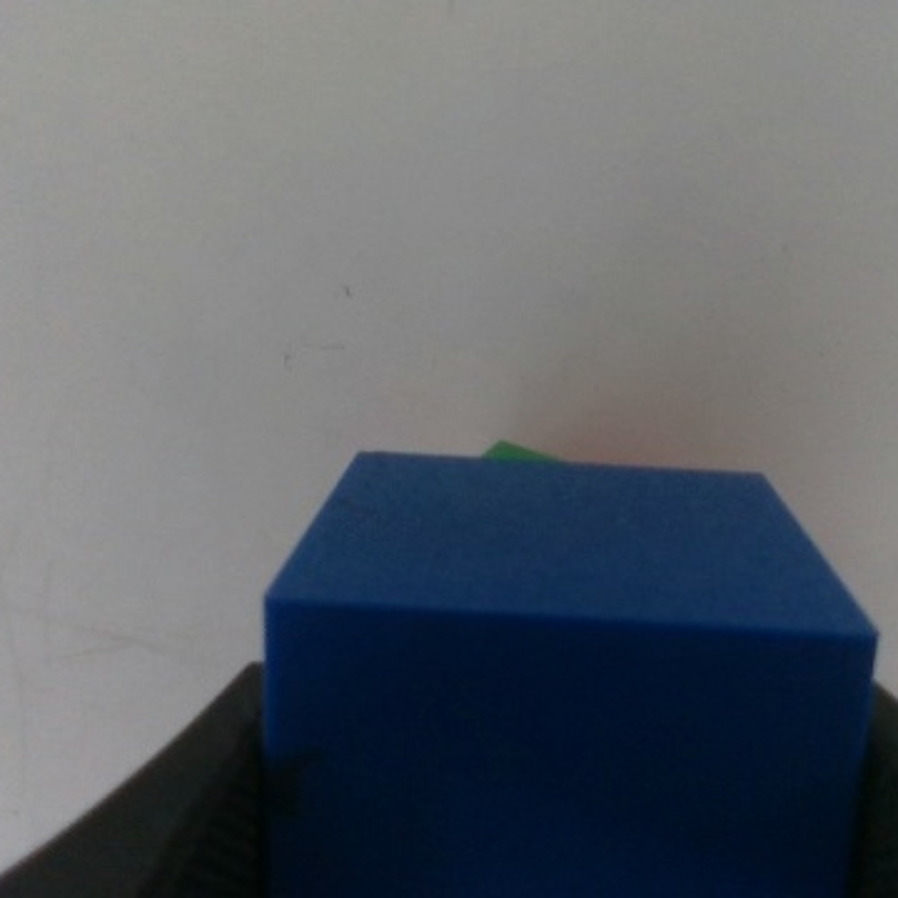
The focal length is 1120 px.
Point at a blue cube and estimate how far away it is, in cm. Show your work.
Location: (572, 674)
Edge pixels: (265, 675), (871, 675)
Span in pixels = 871 − 265 = 606 px
True span ≈ 5.3 cm
Depth = focal length × true span ÷ span in pixels = 1120 × 5.3 ÷ 606 = 9.8 cm
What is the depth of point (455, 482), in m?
0.147
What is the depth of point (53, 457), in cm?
24.4
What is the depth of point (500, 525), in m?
0.129
